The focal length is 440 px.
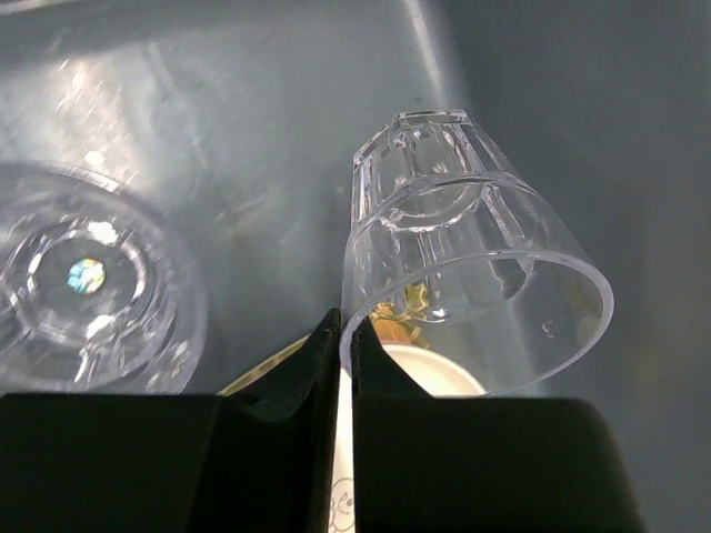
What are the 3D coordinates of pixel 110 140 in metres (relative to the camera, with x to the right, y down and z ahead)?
(-0.115, -0.055, 0.194)

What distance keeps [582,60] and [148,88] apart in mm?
204

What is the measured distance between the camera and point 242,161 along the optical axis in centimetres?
22.1

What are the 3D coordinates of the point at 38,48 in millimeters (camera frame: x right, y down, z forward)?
(-136, -90, 180)

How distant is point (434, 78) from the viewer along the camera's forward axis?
263mm

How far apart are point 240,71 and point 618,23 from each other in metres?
0.175

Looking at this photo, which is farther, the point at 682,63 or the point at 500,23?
the point at 500,23

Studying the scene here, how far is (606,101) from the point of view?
203 millimetres

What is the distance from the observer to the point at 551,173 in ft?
0.795

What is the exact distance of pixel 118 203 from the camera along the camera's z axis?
198 mm

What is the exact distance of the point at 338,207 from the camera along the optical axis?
0.246m

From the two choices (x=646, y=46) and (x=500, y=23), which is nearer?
(x=646, y=46)

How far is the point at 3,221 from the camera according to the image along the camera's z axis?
0.179m

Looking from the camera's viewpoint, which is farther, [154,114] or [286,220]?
[286,220]

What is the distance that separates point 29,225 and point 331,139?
14.6 centimetres

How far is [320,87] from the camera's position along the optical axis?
235 mm

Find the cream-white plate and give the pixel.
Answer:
(434, 371)

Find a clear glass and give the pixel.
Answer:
(467, 255)

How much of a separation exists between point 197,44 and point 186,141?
0.046 metres
